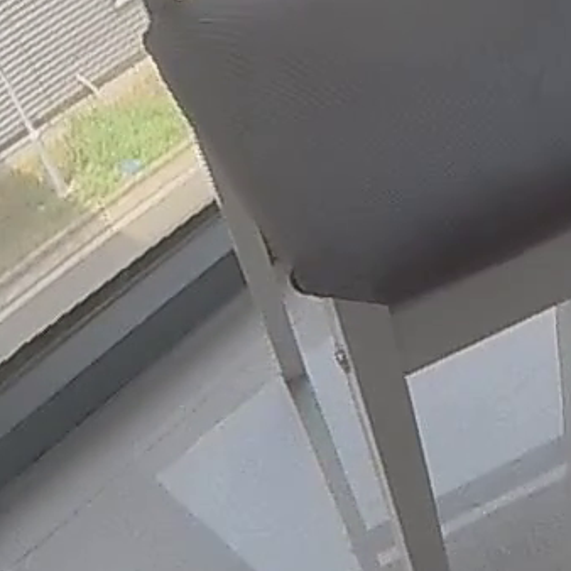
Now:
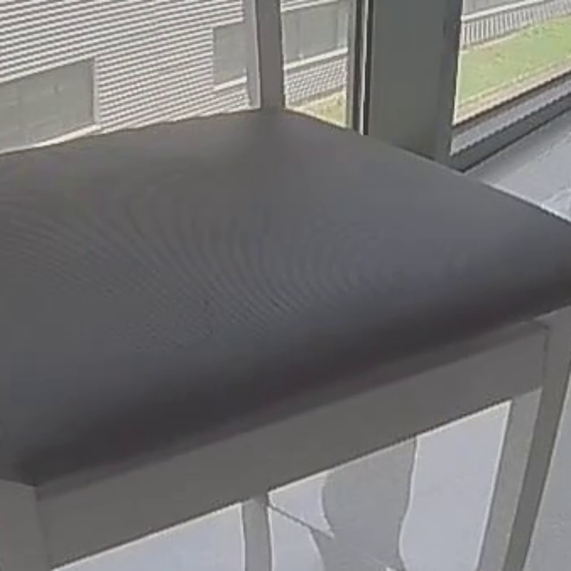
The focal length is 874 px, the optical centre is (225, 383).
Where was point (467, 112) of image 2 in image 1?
out of view
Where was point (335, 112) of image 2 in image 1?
out of view
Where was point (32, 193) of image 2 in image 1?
out of view
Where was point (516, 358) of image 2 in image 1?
out of view
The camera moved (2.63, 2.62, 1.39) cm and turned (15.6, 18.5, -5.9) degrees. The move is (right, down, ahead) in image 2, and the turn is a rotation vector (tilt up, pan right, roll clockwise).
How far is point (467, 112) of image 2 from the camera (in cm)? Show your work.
Match in image 1: out of view, so can't triangulate
Estimated depth ≈ 192.4 cm
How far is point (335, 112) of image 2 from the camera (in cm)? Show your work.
Match in image 1: out of view, so can't triangulate
Estimated depth ≈ 154.1 cm
